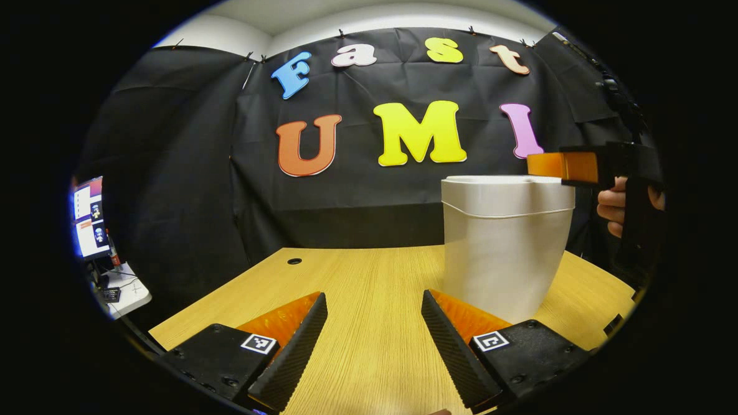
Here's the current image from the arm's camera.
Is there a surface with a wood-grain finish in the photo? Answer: Yes, there is.
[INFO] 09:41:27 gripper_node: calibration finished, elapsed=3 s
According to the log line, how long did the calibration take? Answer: The calibration took 3 seconds.
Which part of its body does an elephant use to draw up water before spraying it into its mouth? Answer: An elephant uses its trunk to draw up water.
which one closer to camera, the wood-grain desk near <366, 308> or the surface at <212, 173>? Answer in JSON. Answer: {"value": "wood-grain desk near <366, 308>"}
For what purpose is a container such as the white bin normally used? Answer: It is normally used for holding rubbish until it is emptied.
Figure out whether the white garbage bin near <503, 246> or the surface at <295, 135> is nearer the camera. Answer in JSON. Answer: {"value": "white garbage bin near <503, 246>"}
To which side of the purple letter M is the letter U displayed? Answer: The letter M is yellow rather than purple, and the letter U is to its left.
